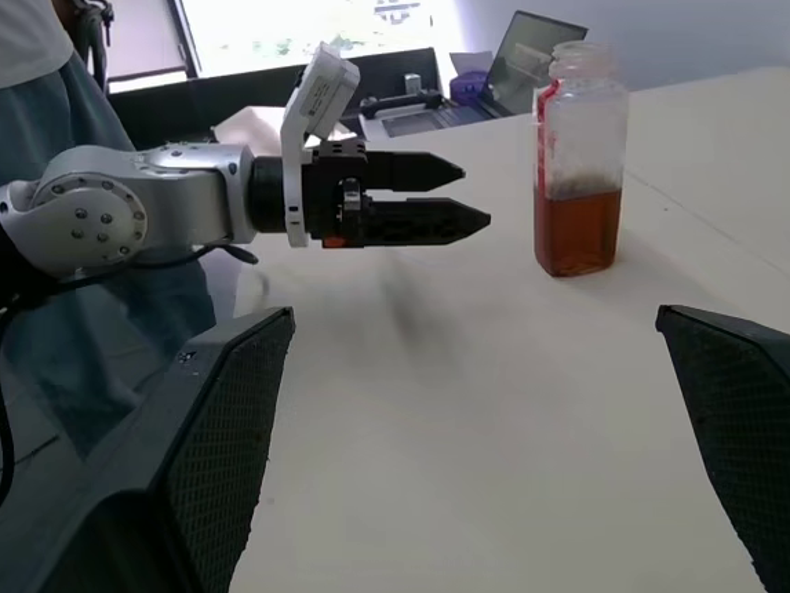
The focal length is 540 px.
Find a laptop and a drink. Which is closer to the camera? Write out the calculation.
Laptop: pixel (519, 72), depth ≈ 101.0 cm
Drink: pixel (576, 230), depth ≈ 37.5 cm
Compare the depths: 37.5 < 101.0
Answer: drink
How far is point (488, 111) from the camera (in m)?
1.056
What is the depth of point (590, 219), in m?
0.373
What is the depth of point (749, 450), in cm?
7.5
